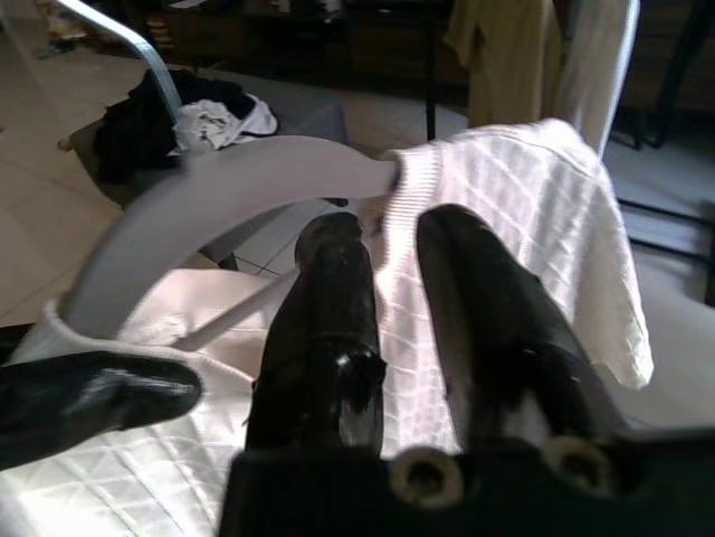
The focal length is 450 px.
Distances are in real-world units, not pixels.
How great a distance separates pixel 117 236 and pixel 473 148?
16.3 centimetres

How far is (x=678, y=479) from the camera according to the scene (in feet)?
0.200

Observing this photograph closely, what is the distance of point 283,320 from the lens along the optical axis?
7.6 cm

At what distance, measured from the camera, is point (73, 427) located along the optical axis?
131mm

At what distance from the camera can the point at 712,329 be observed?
872 mm

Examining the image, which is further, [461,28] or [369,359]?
[461,28]

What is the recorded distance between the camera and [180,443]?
0.186 m

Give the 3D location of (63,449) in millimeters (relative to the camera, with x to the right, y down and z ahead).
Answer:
(-89, 56, 134)

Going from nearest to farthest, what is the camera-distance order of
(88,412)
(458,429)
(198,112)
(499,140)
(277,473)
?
(277,473)
(458,429)
(88,412)
(499,140)
(198,112)

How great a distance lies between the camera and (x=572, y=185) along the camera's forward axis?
26.5 cm

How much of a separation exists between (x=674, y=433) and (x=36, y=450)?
156 mm

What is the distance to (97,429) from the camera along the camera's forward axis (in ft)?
0.445

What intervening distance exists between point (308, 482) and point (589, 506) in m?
0.039

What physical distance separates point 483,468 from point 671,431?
3.0 centimetres

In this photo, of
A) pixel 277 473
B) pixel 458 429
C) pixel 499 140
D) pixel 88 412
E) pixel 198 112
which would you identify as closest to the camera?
pixel 277 473

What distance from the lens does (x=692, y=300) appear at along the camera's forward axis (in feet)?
3.051

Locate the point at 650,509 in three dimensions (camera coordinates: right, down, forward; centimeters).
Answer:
(4.0, 3.4, 6.1)

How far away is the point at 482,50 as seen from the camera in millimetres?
936

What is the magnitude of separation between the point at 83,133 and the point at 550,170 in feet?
3.769

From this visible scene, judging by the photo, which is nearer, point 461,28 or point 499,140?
point 499,140

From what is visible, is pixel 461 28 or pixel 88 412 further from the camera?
pixel 461 28

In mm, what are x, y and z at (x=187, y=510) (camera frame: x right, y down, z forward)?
(-77, 112, 202)
